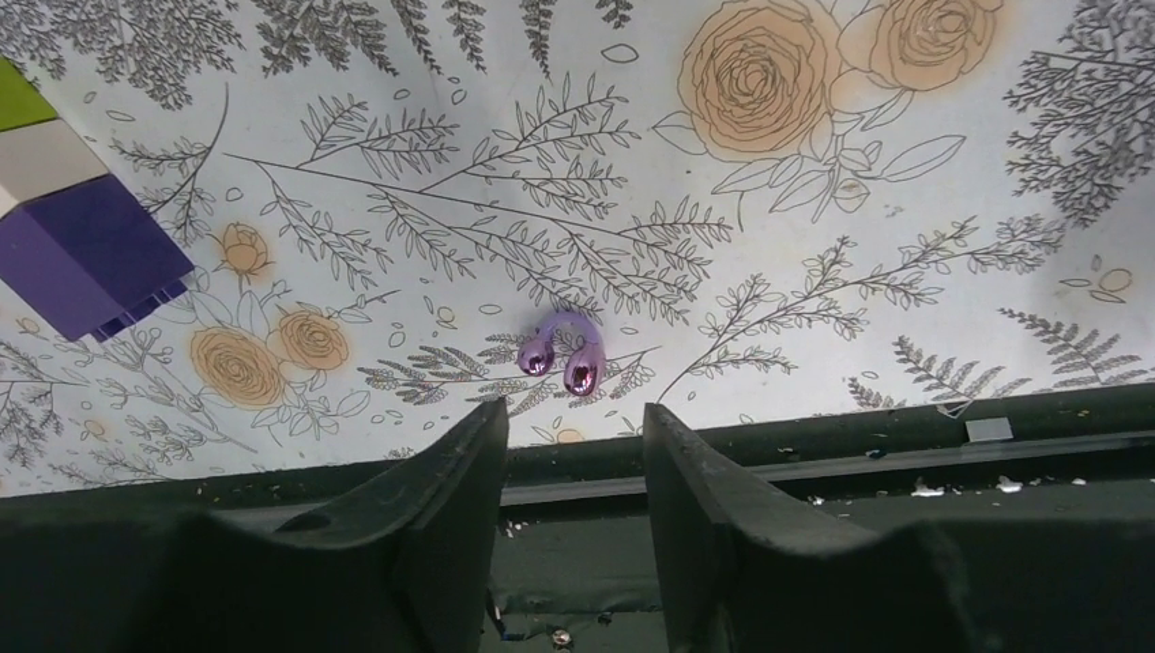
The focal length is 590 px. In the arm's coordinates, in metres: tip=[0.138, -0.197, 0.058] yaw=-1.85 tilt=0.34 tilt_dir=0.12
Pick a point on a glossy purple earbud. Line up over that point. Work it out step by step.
Glossy purple earbud: at (535, 357)
Going straight down, the gripper lands at: (594, 306)
Gap right in the image: about -0.019 m
Gap up in the image: about -0.017 m
Image right, in the arm's axes = (cos(yaw), sin(yaw)) = (cos(-1.85), sin(-1.85)) = (-0.276, -0.961)
Image up, in the arm's axes = (-sin(yaw), cos(yaw)) = (0.961, -0.276)
Move = gap right * image right + gap up * image up = -0.019 * (-0.276, -0.961) + (-0.017) * (0.961, -0.276) = (-0.011, 0.023) m
Target = tip + move = (0.138, -0.197) + (-0.011, 0.023) = (0.127, -0.174) m
Length of the move = sqrt((-0.011)^2 + 0.023^2) = 0.025 m
Lined up to begin with (within 0.02 m)? 0.025 >= 0.02, so no
